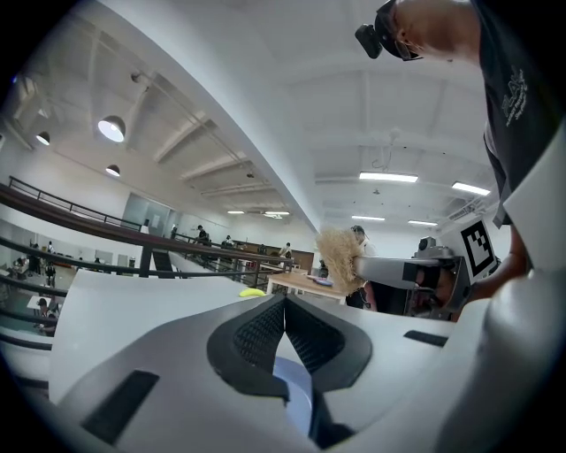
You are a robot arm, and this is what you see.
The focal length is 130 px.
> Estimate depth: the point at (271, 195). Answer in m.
Around 5.64 metres.
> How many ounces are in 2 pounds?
32 ounces
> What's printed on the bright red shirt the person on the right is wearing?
The shirt is dark, not bright red, and it has a small light-coloured print on it.
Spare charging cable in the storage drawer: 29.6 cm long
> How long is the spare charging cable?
The spare charging cable is 29.6 cm long.
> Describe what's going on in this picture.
A fisheye view past dark gripper fingers shows a big white-ceilinged indoor space with railings, a wooden table, people in the background, and a person in a dark shirt with head-mounted gear on the right.
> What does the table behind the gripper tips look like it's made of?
It looks like it's made of light-coloured wood.
